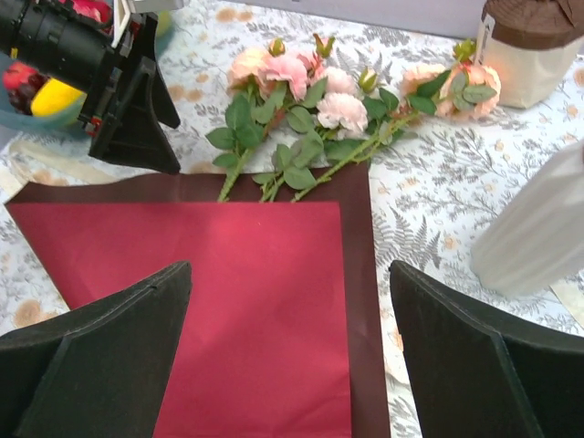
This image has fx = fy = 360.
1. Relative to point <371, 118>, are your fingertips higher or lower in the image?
Lower.
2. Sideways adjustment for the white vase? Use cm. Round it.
right: 20
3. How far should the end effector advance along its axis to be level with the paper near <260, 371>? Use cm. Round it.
5
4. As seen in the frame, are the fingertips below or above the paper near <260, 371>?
Above.
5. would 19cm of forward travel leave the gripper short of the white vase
No.
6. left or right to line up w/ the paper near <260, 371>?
left
